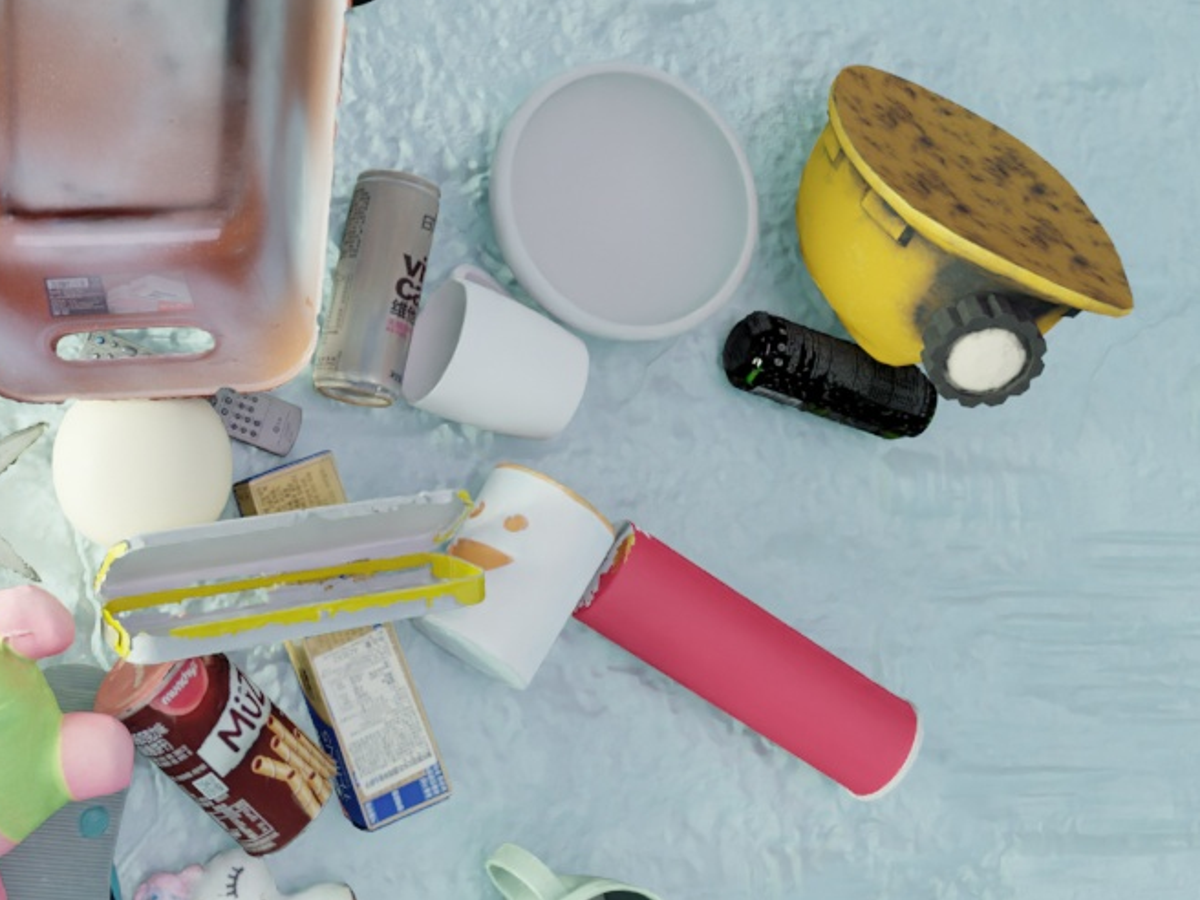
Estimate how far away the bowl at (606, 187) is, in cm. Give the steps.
Opposite edges: (622, 65), (622, 341)
Physical size across the line of sight ≈ 17.3 cm
Size in the image = 341 − 65 = 276 px
Focal length ≈ 1680 px
Depth = focal length × physical size / size in the image = 1680 × 17.3 / 276 = 105.3 cm
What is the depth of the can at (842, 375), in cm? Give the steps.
Opposite edges: (724, 341), (934, 413)
Physical size across the line of sight ≈ 14.4 cm
Size in the image = √((934 − 724)² + (413 − 341)²) = 222 px
Depth = focal length × physical size / size in the image = 1680 × 14.4 / 222 = 109.0 cm
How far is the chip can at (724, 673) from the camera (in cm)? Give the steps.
Opposite edges: (599, 570), (907, 764)
Physical size across the line of sight ≈ 22.1 cm
Size in the image = √((907 − 599)² + (764 − 570)²) = 364 px
Depth = focal length × physical size / size in the image = 1680 × 22.1 / 364 = 102.0 cm
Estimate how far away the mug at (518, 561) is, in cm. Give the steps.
Opposite edges: (563, 485), (466, 662)
Physical size across the line of sight ≈ 11.8 cm
Size in the image = √((563 − 466)² + (662 − 485)²) = 202 px
Depth = focal length × physical size / size in the image = 1680 × 11.8 / 202 = 98.1 cm
